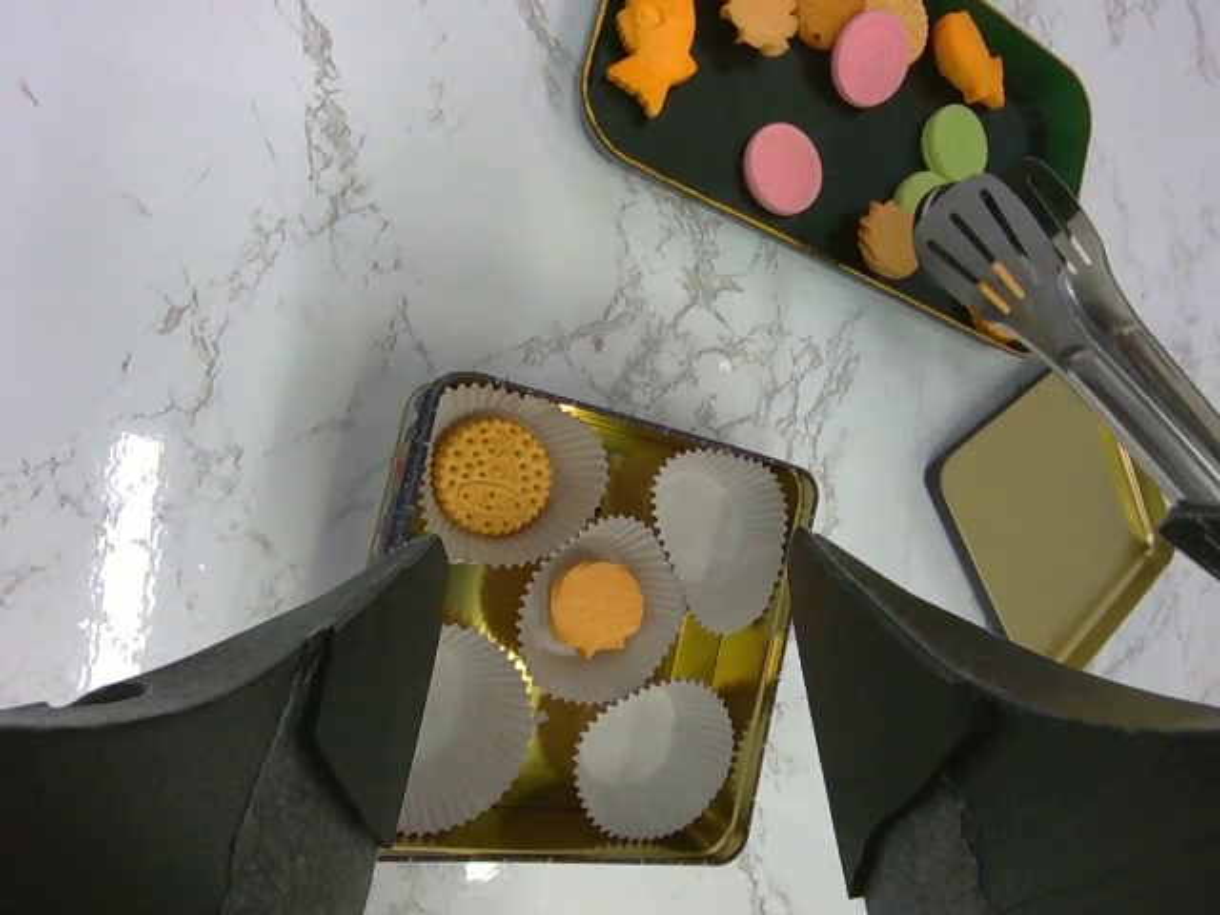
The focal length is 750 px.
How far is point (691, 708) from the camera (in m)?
0.32
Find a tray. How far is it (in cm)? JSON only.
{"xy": [540, 824], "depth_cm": 29.6}
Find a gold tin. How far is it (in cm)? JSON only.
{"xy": [1053, 515], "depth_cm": 47.4}
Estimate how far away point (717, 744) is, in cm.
32.9
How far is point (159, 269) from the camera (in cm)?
26.5
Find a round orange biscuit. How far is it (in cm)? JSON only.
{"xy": [488, 466], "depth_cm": 29.9}
